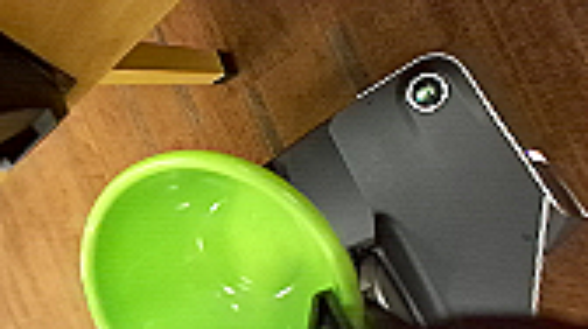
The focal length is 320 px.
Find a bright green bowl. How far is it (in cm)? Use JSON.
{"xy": [211, 250], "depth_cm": 17.0}
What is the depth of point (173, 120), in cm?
121.9
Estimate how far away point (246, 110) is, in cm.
102.4
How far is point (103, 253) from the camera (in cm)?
14.7
